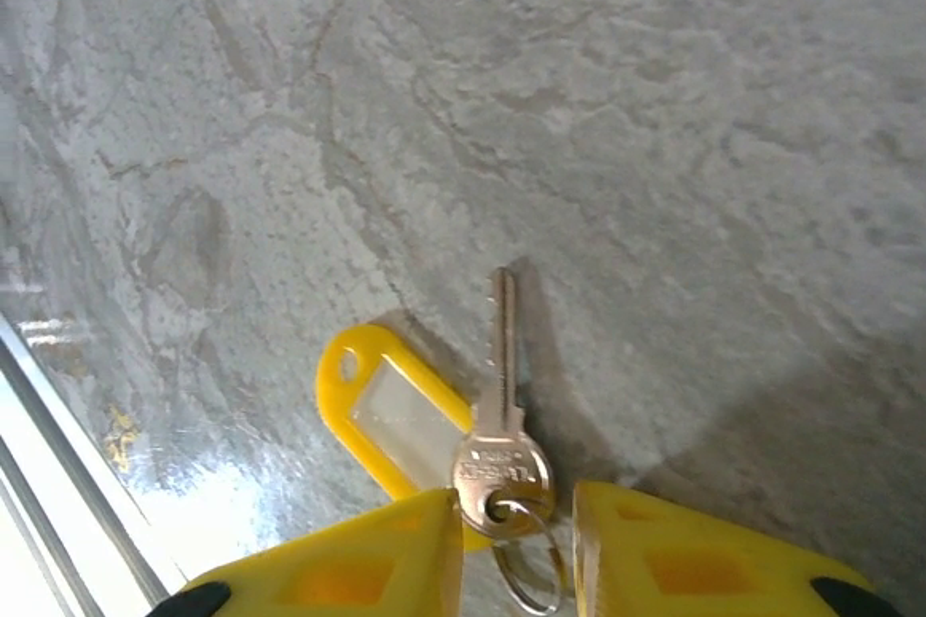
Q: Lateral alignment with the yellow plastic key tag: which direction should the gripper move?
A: left
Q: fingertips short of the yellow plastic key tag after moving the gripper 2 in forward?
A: No.
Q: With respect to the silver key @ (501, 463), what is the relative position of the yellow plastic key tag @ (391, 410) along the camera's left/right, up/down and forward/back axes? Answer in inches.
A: left: 0.8 / up: 0.2 / forward: 0.6
